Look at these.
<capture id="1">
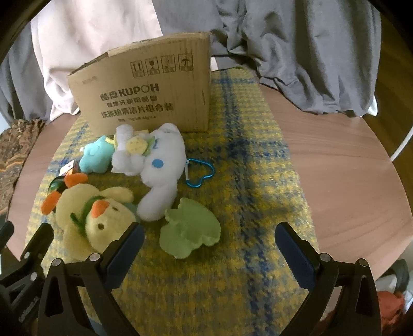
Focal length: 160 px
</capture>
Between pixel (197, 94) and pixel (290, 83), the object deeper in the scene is pixel (290, 83).
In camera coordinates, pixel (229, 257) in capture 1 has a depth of 15.2 cm.
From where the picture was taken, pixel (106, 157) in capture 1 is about 21.1 cm away.
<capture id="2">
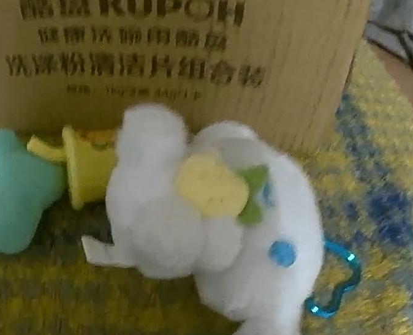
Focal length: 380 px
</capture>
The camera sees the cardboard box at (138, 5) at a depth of 16.1 cm.
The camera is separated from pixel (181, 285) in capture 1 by 13.6 cm.
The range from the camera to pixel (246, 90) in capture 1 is 34.5 cm.
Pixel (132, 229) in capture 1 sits 9.1 cm from the camera.
